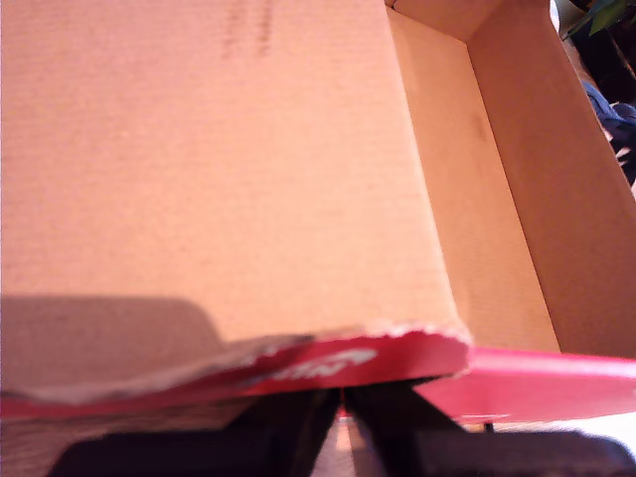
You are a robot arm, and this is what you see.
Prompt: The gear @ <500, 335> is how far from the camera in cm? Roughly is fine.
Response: The camera can't see the gear from here.

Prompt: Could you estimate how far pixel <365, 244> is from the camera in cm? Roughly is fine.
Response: 9 centimeters.

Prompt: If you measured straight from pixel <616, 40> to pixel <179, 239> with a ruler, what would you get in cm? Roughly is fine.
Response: Best guess: 71 centimeters.

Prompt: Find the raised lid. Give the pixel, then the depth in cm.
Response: <200, 179>, 9 centimeters

